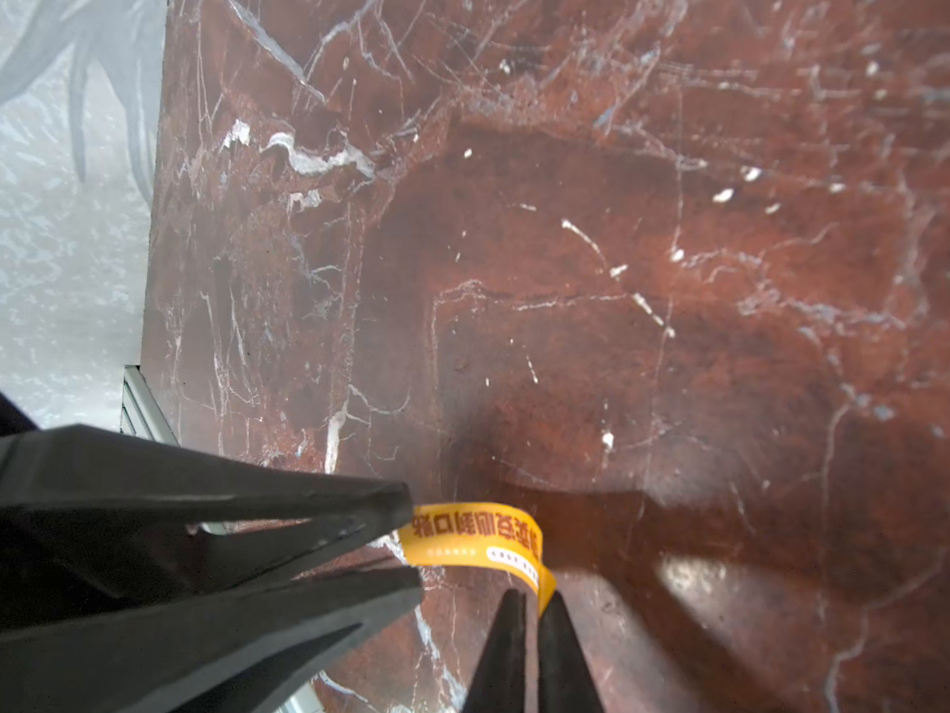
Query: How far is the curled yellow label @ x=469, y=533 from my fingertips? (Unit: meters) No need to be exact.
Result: 0.04m
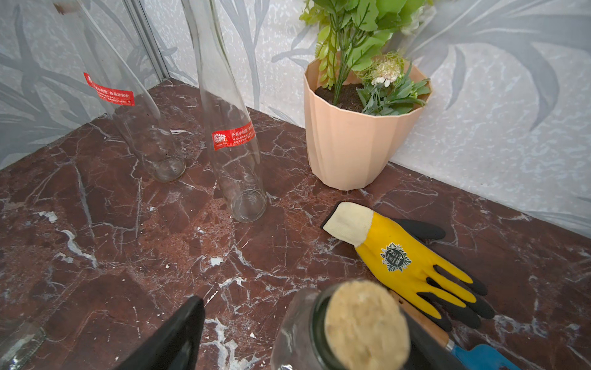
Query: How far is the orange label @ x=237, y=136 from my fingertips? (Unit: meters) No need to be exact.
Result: 0.20m
